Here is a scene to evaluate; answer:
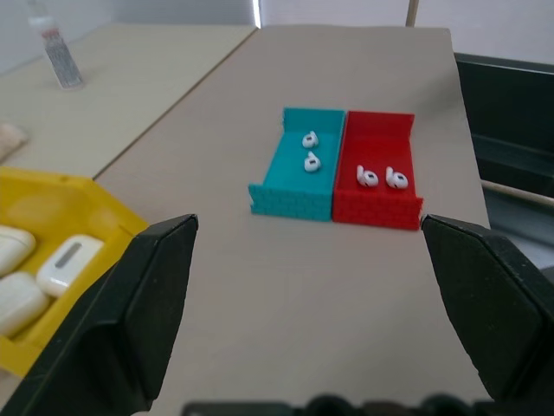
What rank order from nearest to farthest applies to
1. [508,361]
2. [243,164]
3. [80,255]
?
[508,361] → [80,255] → [243,164]

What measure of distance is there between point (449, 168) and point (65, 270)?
1.171 ft

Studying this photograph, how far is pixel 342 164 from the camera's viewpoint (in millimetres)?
353

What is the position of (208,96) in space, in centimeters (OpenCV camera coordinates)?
(-10.2, -17.1, 50.7)

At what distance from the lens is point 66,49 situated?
1.693ft

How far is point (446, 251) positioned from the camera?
86 mm

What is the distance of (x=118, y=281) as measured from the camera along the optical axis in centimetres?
6.5

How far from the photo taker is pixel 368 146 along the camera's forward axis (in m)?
0.376

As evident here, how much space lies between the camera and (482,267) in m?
0.074

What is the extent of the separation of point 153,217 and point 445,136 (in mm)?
333

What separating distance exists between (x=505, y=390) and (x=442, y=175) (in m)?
0.311

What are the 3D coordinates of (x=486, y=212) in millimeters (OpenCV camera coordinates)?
(185, 1, 298)

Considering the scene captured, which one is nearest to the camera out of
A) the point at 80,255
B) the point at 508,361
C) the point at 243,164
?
the point at 508,361

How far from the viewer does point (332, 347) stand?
21.4cm

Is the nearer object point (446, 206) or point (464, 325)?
point (464, 325)

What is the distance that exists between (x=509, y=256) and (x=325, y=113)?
33.2 cm

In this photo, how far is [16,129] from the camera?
16.54 inches

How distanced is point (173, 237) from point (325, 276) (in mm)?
189

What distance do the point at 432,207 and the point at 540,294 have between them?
0.262m

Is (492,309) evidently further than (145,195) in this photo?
No

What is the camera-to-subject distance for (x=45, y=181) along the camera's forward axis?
0.239 m

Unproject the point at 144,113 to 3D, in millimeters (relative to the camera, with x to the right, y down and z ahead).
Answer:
(-183, -137, 472)

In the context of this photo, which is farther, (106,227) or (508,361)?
(106,227)
